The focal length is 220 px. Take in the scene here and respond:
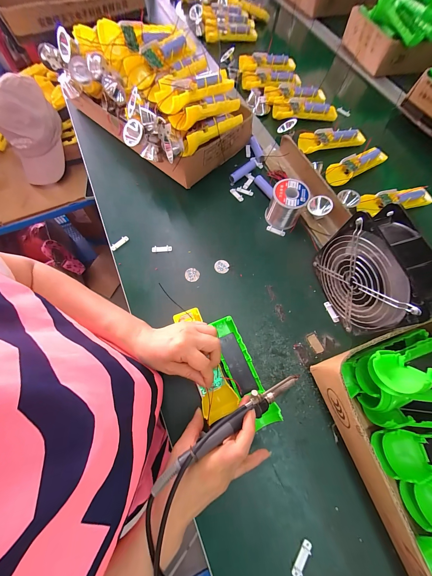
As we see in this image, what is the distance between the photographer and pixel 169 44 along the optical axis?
432 mm

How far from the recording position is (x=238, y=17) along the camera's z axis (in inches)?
28.79

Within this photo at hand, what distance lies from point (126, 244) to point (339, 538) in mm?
534

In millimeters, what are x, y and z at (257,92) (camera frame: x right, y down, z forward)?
(113, -528, 589)

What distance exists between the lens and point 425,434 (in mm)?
280

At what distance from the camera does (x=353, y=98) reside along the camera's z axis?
0.72 metres

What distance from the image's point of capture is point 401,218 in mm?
277

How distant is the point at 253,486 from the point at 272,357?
0.17 m

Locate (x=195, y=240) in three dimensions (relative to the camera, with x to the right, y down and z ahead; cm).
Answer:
(-4.0, -9.3, 43.2)

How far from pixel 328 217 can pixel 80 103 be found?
2.069 feet

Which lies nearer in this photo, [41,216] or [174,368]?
[174,368]

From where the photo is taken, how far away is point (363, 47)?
25.40 inches

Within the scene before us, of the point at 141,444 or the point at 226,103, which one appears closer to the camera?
the point at 141,444

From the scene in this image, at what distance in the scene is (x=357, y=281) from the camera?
30.6 centimetres

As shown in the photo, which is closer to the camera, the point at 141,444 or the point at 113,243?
the point at 141,444

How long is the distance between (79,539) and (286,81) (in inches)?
35.45

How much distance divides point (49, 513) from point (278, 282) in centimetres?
37.1

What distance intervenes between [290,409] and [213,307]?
193 mm

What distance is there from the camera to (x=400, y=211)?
0.902 feet

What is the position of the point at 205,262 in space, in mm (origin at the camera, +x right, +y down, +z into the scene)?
(-19, -48, 412)

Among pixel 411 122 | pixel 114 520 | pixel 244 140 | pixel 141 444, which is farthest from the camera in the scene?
pixel 411 122

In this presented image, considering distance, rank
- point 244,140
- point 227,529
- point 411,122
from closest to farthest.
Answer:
point 227,529, point 244,140, point 411,122

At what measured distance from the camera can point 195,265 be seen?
1.342ft
